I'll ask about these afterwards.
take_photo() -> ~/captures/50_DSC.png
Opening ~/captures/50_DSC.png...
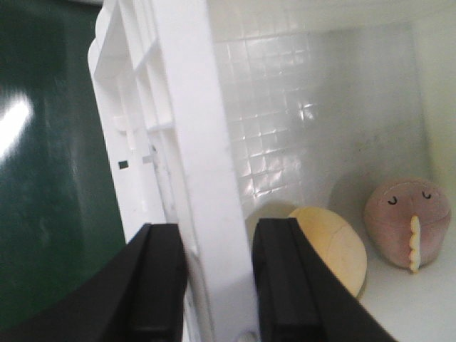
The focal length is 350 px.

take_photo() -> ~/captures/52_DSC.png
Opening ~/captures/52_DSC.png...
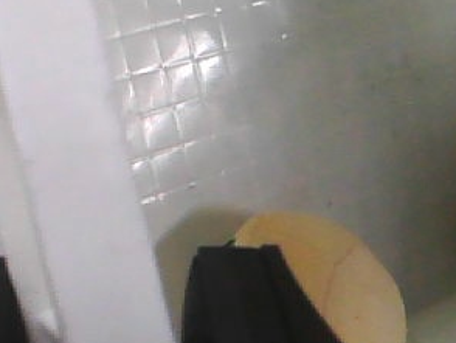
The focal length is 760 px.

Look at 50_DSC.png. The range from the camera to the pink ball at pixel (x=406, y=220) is 320 millimetres.
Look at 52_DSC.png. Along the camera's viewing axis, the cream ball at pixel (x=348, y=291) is 335 millimetres out.
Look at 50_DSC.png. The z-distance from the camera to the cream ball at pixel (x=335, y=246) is 295 millimetres.
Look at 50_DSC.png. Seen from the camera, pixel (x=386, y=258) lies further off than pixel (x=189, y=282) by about 244 millimetres.
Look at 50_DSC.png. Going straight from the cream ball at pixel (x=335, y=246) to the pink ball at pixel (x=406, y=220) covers 78 millimetres.
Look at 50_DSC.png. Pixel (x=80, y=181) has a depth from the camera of 359 millimetres.
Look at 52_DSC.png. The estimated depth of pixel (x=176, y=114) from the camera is 362 millimetres.
